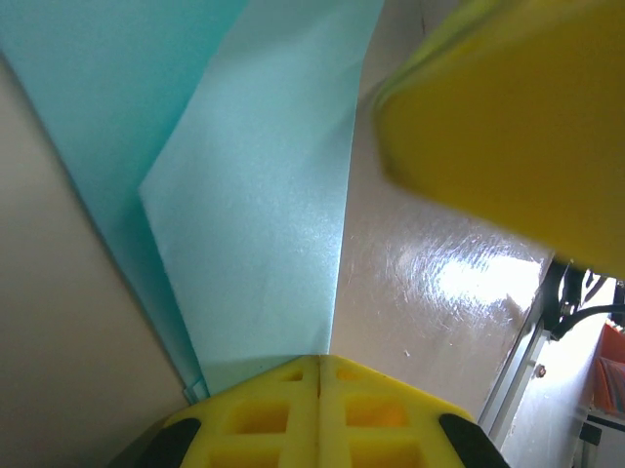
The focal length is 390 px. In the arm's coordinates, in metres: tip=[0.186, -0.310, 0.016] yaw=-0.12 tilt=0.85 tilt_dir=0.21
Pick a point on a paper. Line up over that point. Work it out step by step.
Paper: pixel (244, 190)
Spot straight below the gripper: (308, 370)
Gap right in the image ≈ -0.019 m
Gap up in the image ≈ 0.047 m
Image right, in the arm's axes = (cos(yaw), sin(yaw)) = (cos(-0.12), sin(-0.12)) = (0.993, -0.120)
Image up, in the arm's axes = (-sin(yaw), cos(yaw)) = (0.120, 0.993)
Move = gap right × image right + gap up × image up = -0.019 × (0.993, -0.120) + 0.047 × (0.120, 0.993) = (-0.013, 0.049) m
Target = tip + move = (0.186, -0.310) + (-0.013, 0.049) = (0.173, -0.261) m
Length of the move = √((-0.013)² + 0.049²) = 0.051 m
Lined up before moving (within 0.02 m)? 0.051 ≥ 0.02, so no
